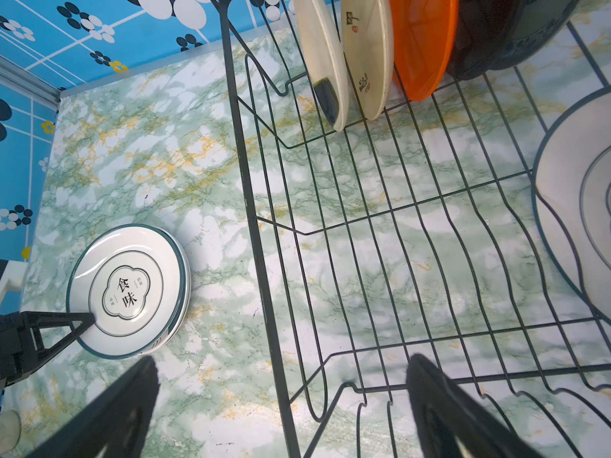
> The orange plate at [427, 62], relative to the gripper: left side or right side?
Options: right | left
right
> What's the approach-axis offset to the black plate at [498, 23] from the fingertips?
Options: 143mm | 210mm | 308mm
210mm
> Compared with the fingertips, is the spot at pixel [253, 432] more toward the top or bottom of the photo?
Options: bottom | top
bottom
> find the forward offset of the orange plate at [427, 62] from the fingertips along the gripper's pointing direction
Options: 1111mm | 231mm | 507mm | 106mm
231mm
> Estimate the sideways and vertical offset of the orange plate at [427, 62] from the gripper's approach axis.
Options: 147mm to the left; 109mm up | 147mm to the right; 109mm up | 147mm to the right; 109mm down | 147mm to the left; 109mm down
147mm to the right; 109mm up
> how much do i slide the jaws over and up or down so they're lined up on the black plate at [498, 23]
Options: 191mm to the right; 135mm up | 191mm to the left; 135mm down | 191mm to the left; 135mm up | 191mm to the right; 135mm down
191mm to the right; 135mm up
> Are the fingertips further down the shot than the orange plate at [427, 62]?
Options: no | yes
yes
